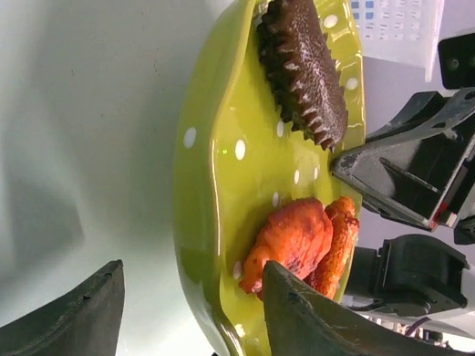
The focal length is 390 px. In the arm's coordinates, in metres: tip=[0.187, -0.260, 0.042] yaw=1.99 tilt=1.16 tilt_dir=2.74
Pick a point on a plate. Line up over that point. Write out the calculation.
Plate: at (248, 164)
Spot straight below the gripper: (112, 255)
Offset right in the picture ≈ 0.028 m
Offset up in the picture ≈ 0.038 m
Picture right, in the arm's axes = (cos(yaw), sin(yaw)) = (cos(1.99), sin(1.99)) = (-0.407, 0.913)
Picture up, in the arm's axes = (-sin(yaw), cos(yaw)) = (-0.913, -0.407)
Move = offset right × picture right + offset up × picture up = 0.028 × (-0.407, 0.913) + 0.038 × (-0.913, -0.407) = (-0.046, 0.010) m
Goal = tip + move = (0.187, -0.260) + (-0.046, 0.010) = (0.141, -0.250) m
Distance to move = √((-0.046)² + 0.010²) = 0.047 m
Lined up before moving (within 0.02 m)? 0.047 ≥ 0.02, so no
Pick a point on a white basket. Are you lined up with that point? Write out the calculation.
White basket: at (398, 23)
Spot straight below the gripper: (112, 255)
Offset right in the picture ≈ 0.312 m
Offset up in the picture ≈ 0.157 m
Picture right, in the arm's axes = (cos(yaw), sin(yaw)) = (cos(1.99), sin(1.99)) = (-0.407, 0.913)
Picture up, in the arm's axes = (-sin(yaw), cos(yaw)) = (-0.913, -0.407)
Move = offset right × picture right + offset up × picture up = 0.312 × (-0.407, 0.913) + 0.157 × (-0.913, -0.407) = (-0.270, 0.221) m
Goal = tip + move = (0.187, -0.260) + (-0.270, 0.221) = (-0.083, -0.039) m
Distance to move = √((-0.270)² + 0.221²) = 0.349 m
Lined up (within 0.02 m)? 0.349 ≥ 0.02, so no
